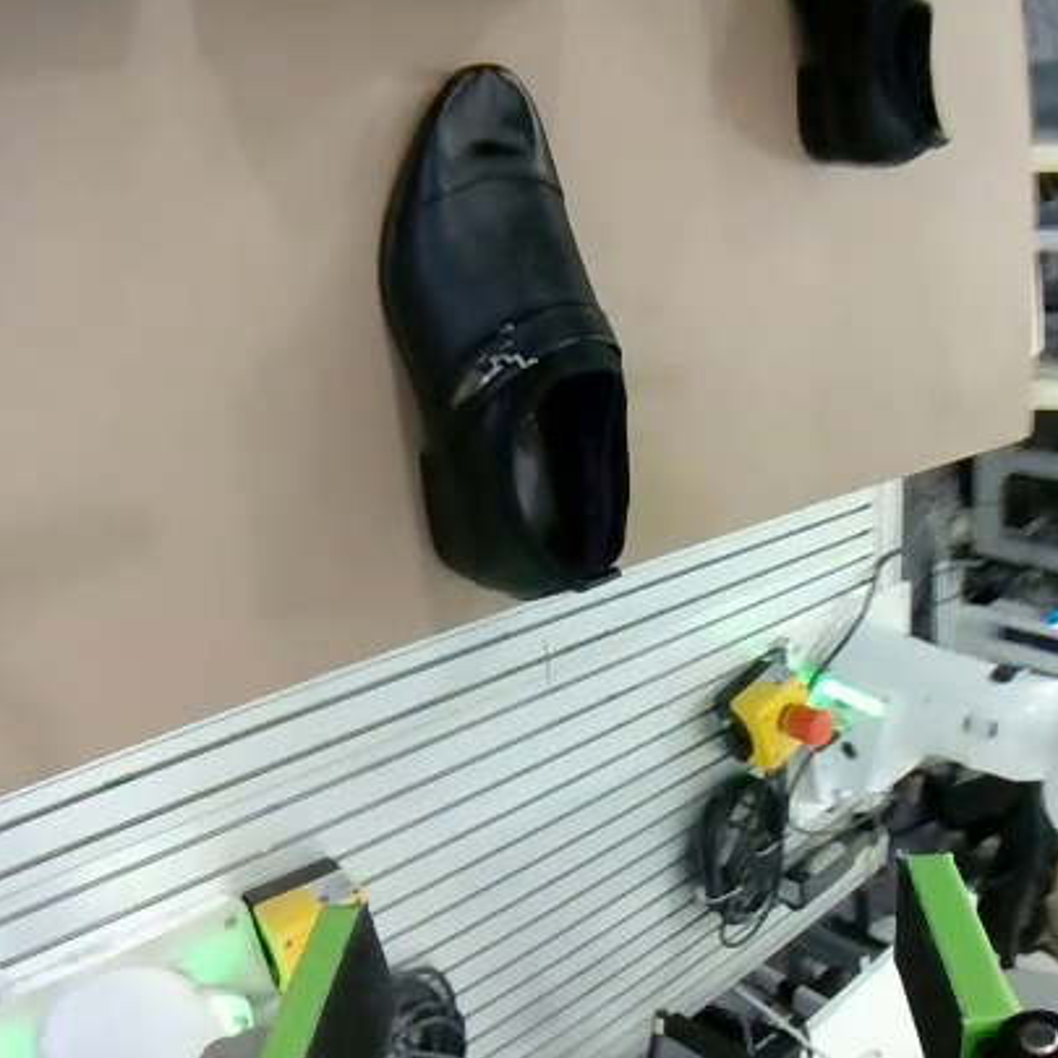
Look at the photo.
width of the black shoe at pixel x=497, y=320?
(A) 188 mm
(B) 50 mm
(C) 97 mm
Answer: C
